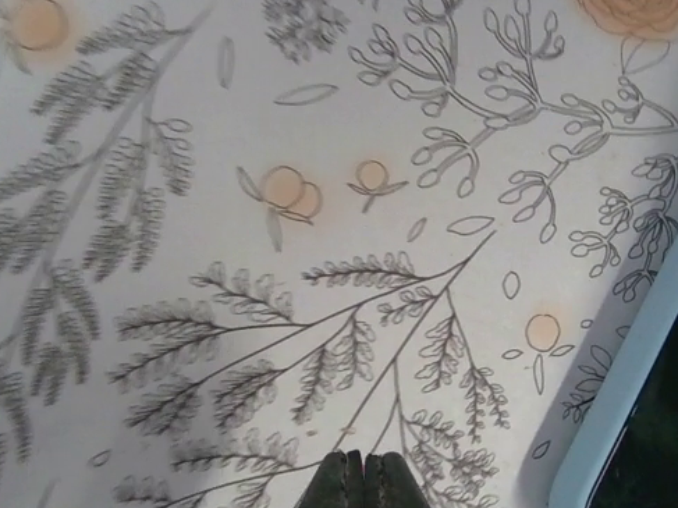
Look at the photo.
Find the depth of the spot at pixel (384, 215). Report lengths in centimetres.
13.7
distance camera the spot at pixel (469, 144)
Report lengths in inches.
5.6
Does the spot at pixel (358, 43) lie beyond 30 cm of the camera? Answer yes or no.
No.
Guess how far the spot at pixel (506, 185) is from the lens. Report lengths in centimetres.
14.3
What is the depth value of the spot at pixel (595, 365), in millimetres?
145
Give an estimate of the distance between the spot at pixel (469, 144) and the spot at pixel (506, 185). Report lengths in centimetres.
1.3
